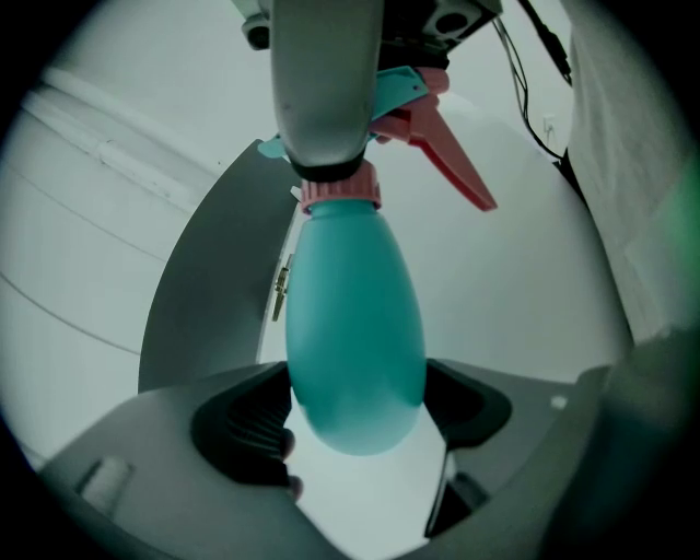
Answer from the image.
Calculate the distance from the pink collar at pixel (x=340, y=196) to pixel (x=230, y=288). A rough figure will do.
38 centimetres
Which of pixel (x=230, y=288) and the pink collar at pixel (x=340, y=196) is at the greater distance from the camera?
Pixel (x=230, y=288)
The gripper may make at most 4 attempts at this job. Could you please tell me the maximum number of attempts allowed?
4 attempts.
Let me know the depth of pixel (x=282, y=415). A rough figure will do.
6 centimetres
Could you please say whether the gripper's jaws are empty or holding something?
They're holding something.
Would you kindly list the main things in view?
Spray bottle, gripper jaws, cables, door with handle, pale walls.
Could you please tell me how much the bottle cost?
Sorry, the photo can't show that.
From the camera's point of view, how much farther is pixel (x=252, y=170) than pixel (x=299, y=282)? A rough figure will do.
32 centimetres
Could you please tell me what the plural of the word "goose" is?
The plural of "goose" is "geese".
